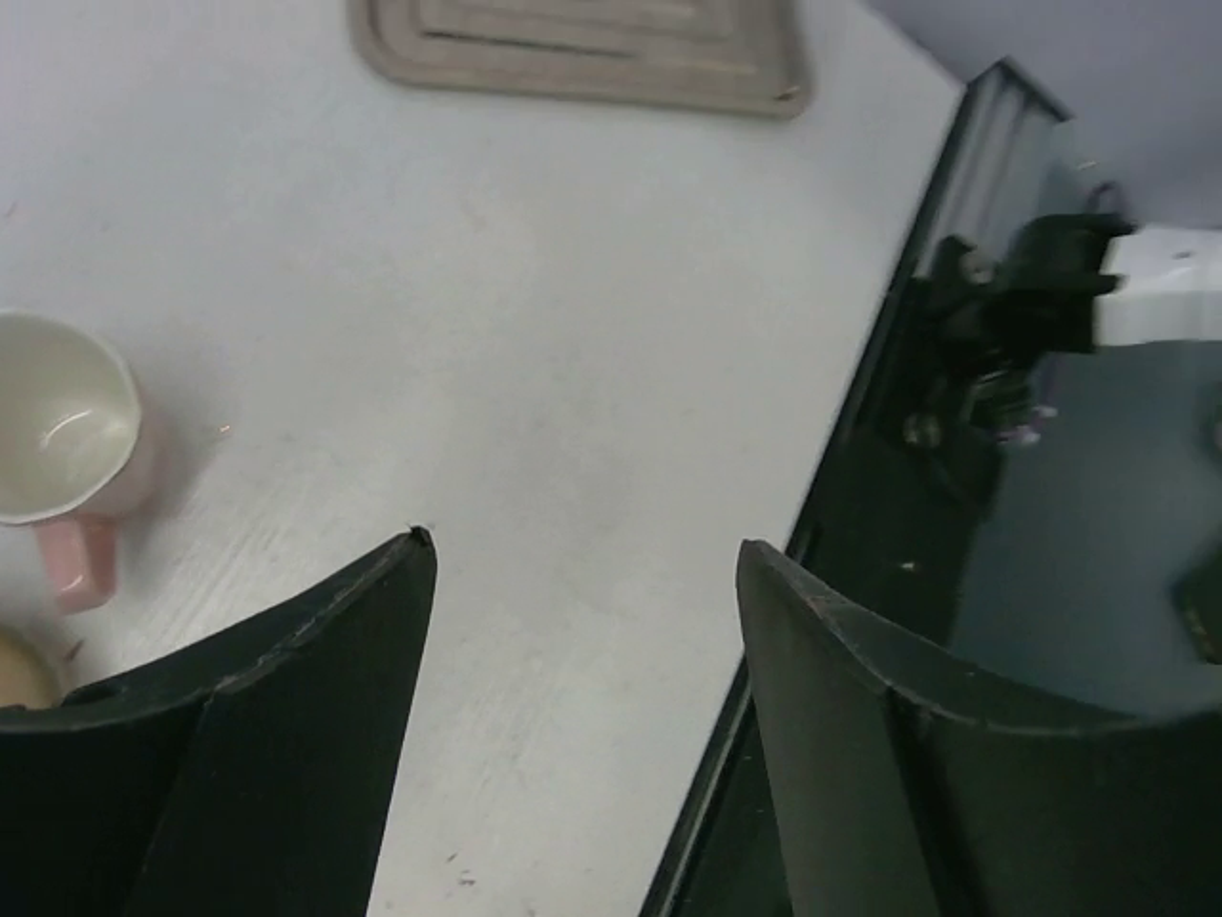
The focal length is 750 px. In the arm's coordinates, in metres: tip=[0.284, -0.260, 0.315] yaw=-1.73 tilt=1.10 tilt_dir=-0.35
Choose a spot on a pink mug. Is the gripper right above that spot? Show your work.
Pink mug: pixel (79, 449)
Spot straight below the gripper: (416, 581)
Gap right in the image ≈ -0.174 m
Gap up in the image ≈ 0.062 m
Image right, in the arm's axes = (cos(yaw), sin(yaw)) = (cos(-1.73), sin(-1.73)) = (-0.159, -0.987)
Image up, in the arm's axes = (-sin(yaw), cos(yaw)) = (0.987, -0.159)
Move = gap right × image right + gap up × image up = -0.174 × (-0.159, -0.987) + 0.062 × (0.987, -0.159) = (0.089, 0.162) m
Target = tip + move = (0.284, -0.260) + (0.089, 0.162) = (0.373, -0.098) m
Length of the move = √(0.089² + 0.162²) = 0.185 m
Lined up (within 0.02 m)? 0.185 ≥ 0.02, so no
